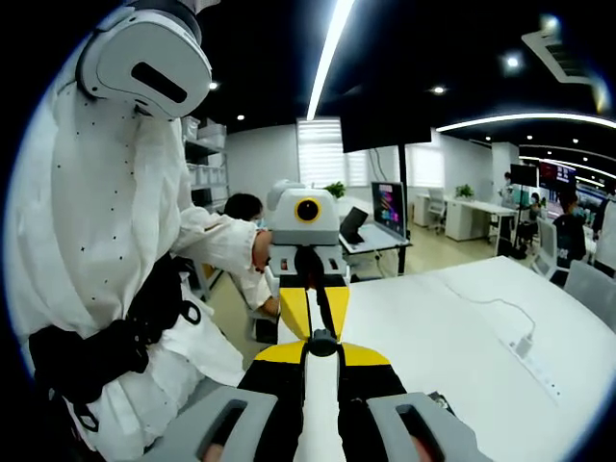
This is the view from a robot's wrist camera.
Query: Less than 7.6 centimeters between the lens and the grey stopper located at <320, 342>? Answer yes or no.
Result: no
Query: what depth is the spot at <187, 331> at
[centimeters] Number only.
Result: 19.1
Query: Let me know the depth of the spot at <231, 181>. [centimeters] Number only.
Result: 415.2
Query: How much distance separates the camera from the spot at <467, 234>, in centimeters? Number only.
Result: 314.7
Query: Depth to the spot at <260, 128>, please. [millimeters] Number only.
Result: 3880
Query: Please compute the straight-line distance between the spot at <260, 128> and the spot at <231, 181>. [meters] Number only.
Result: 1.362
